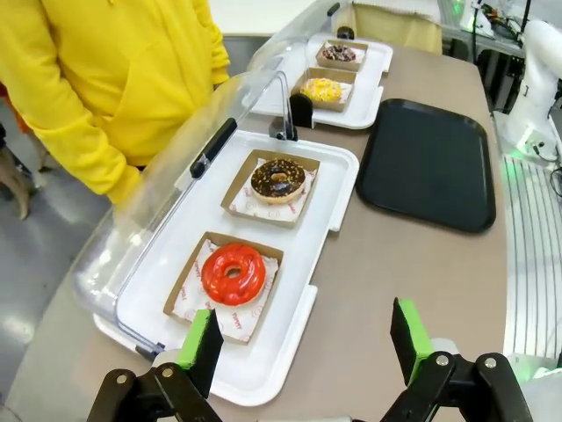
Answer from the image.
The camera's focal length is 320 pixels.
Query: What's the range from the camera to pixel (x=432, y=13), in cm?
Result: Roughly 115.5 cm from the viewpoint.
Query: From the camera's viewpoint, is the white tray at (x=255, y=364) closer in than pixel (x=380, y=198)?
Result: yes
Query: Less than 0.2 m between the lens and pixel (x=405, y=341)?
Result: yes
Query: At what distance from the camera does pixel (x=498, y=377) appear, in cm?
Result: Maybe 7.8 cm.
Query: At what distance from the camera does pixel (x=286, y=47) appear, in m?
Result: About 0.625 m from the camera.
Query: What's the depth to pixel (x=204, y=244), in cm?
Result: It's 47.6 cm away.
